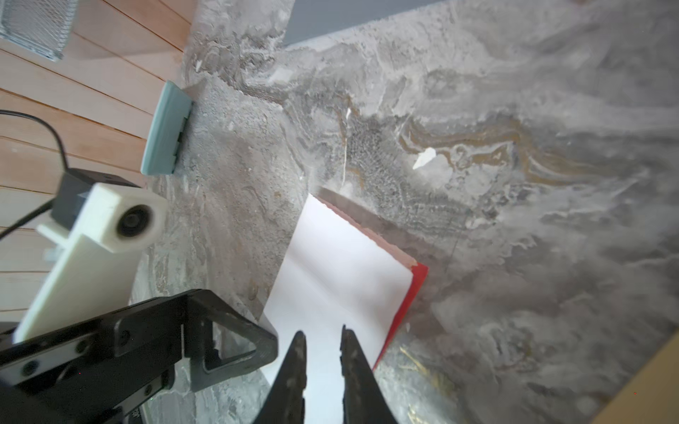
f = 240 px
<question>At what distance from the camera does the paper at (342, 275) appear (centimetres)? Format: JSON</question>
<answer>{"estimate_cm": 13.9}</answer>
<question>What is the depth value of the surface at (415, 27) (centimetres)? Format: JSON</question>
<answer>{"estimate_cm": 14.0}</answer>
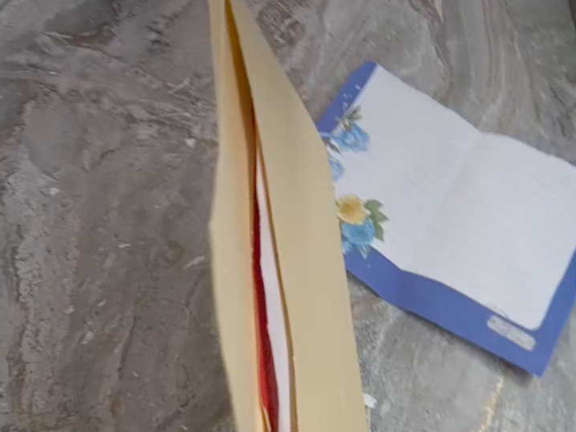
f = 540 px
<question>At what distance from the camera does the surface at (379, 52) appear (centimetres)? Format: JSON</question>
<answer>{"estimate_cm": 37.9}</answer>
<question>What is the depth value of the surface at (394, 338) (centimetres)? Format: JSON</question>
<answer>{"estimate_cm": 27.0}</answer>
